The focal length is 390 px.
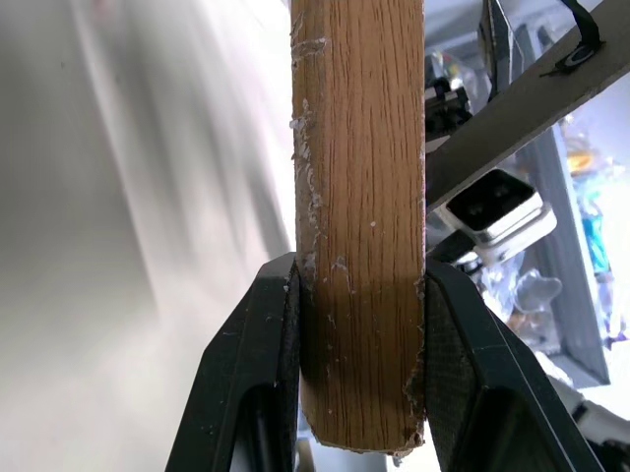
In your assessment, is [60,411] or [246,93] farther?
[246,93]

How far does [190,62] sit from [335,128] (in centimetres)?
21.7

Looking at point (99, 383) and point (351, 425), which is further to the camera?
point (99, 383)

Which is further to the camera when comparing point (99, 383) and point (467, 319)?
point (99, 383)

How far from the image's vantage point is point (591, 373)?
99.3cm

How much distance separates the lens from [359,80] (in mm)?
81

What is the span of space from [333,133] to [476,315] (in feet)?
0.146

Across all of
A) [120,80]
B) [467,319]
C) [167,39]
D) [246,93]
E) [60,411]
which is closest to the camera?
[467,319]

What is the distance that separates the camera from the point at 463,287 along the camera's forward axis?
0.248ft

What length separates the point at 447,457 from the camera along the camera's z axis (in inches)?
2.63

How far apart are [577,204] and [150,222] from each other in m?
1.100

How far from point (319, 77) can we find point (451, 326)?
0.184ft

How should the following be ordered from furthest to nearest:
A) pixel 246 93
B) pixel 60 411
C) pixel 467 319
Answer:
1. pixel 246 93
2. pixel 60 411
3. pixel 467 319

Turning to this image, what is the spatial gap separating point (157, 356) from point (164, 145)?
109 millimetres

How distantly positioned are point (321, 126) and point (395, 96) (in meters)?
0.017

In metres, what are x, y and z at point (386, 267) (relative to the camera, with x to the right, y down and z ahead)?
(0.014, 0.006, 0.079)

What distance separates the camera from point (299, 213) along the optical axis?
84 millimetres

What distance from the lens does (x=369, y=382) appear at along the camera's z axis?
79mm

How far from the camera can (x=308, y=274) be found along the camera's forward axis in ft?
0.269

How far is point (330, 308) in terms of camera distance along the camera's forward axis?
80 millimetres

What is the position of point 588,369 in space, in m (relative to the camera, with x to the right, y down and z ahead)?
(0.712, 0.346, 1.003)

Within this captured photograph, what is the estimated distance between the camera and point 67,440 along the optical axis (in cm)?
11.8

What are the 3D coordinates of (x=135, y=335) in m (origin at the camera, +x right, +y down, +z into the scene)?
(-0.072, 0.040, 0.154)
